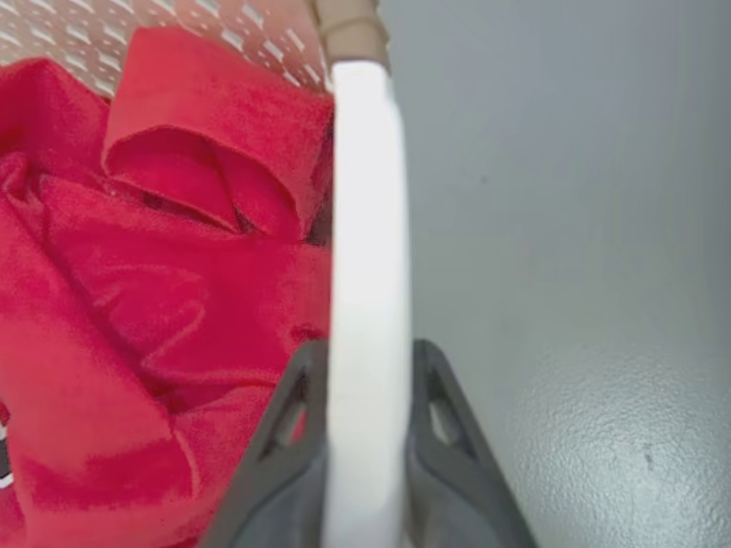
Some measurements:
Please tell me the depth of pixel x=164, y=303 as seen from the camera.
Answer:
Approximately 7.0 inches.
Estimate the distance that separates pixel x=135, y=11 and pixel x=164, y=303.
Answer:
Approximately 3.2 inches.
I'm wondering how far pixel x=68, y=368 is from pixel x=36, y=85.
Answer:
Approximately 3.3 inches.
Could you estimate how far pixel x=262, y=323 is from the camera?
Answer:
Approximately 7.0 inches.
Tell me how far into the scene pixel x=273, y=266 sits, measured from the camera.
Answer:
Approximately 7.1 inches.
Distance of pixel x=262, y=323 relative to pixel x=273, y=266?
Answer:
Approximately 0.6 inches.
